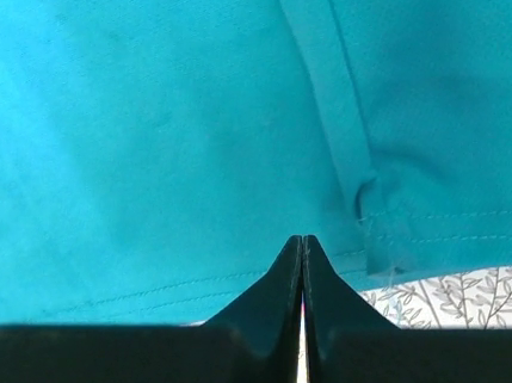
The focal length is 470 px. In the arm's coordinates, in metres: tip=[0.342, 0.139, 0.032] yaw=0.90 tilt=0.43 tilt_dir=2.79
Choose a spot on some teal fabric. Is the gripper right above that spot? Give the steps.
Teal fabric: at (429, 80)
Going straight down, the gripper lands at: (309, 213)
Error right in the picture ≈ 0.035 m
Error up in the picture ≈ 0.049 m
Picture right, in the arm's axes = (cos(yaw), sin(yaw)) = (cos(0.90), sin(0.90)) = (0.622, 0.783)
Picture up, in the arm's axes = (-sin(yaw), cos(yaw)) = (-0.783, 0.622)
Move = error right × picture right + error up × picture up = 0.035 × (0.622, 0.783) + 0.049 × (-0.783, 0.622) = (-0.017, 0.058) m
Target = tip + move = (0.342, 0.139) + (-0.017, 0.058) = (0.325, 0.197) m
Distance to move = √((-0.017)² + 0.058²) = 0.060 m
Lined up (within 0.02 m)? 0.060 ≥ 0.02, so no
